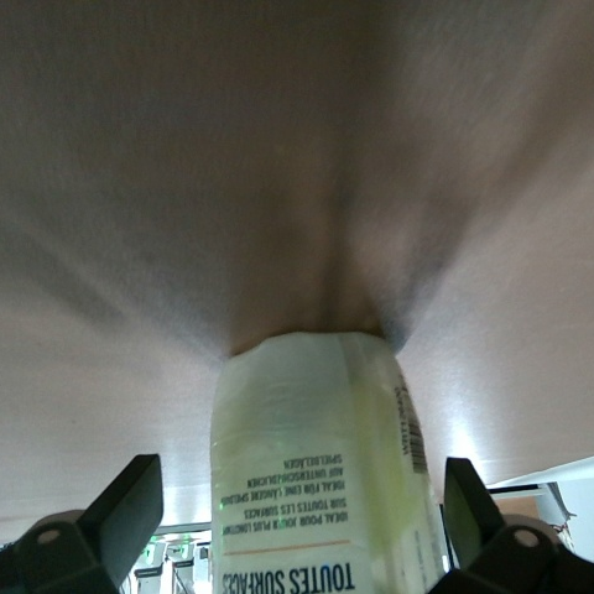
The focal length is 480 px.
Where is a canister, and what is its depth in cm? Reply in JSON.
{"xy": [317, 470], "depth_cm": 13.4}
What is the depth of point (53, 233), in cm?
9.8
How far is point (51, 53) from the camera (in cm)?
6.3
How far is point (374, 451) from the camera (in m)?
0.140
